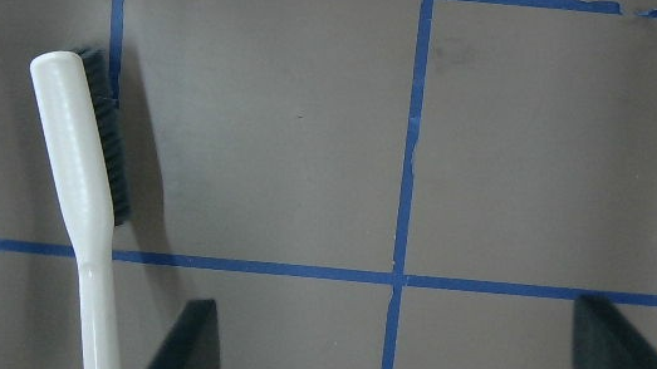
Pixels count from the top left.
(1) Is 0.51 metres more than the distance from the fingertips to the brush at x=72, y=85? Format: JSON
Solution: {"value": true}
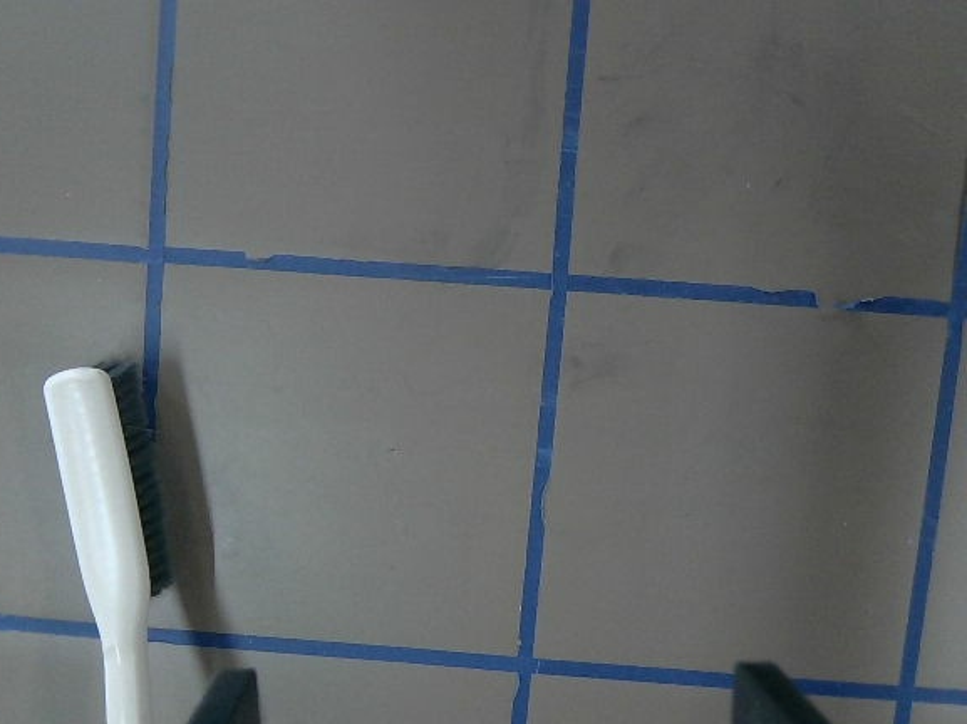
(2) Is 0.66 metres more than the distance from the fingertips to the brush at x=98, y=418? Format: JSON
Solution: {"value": true}
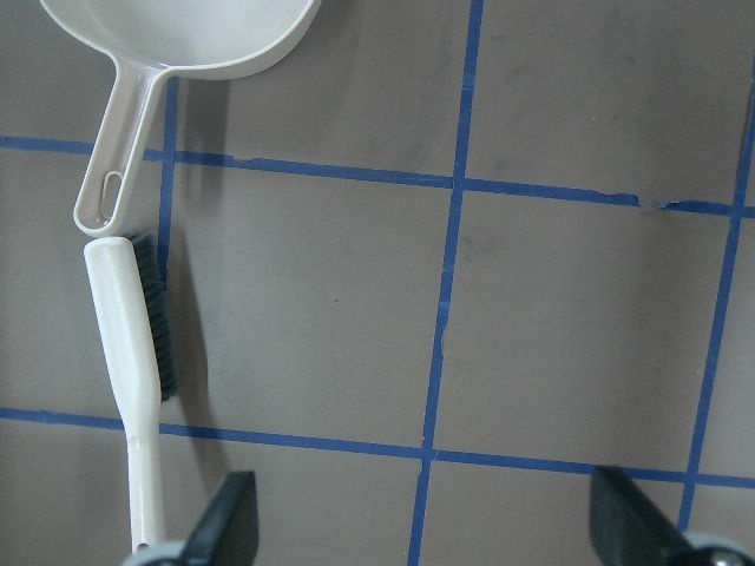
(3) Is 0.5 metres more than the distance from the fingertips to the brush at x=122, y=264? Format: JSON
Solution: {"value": true}
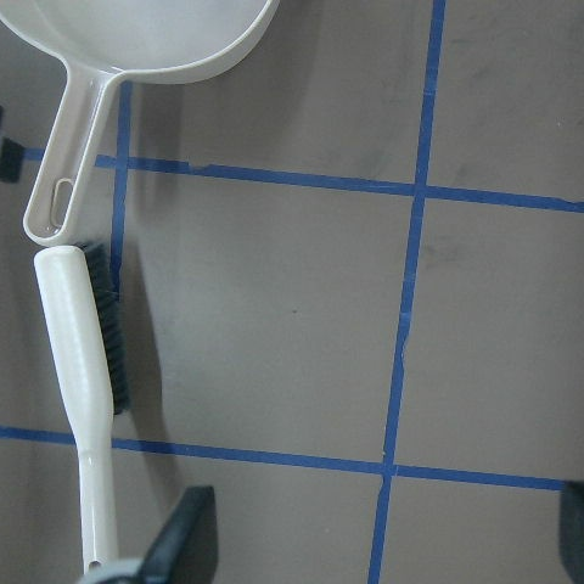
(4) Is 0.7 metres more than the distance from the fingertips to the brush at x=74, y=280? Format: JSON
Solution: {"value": true}
